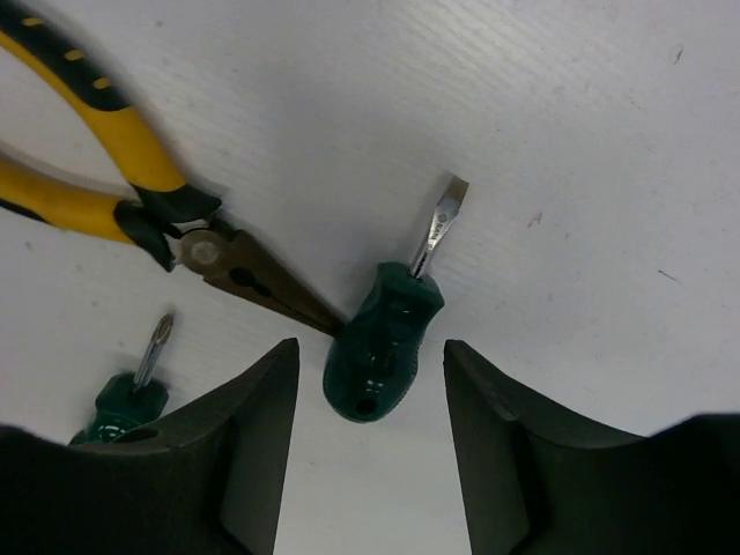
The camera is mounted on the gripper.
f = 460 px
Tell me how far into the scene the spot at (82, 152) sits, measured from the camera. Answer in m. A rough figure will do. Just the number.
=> 0.14
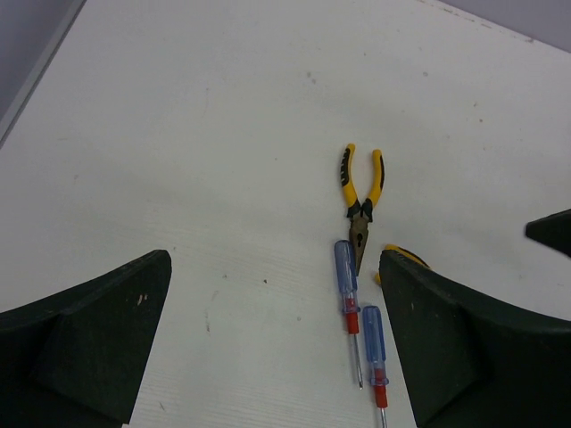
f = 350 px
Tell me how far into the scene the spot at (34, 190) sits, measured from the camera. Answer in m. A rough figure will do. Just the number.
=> 0.36
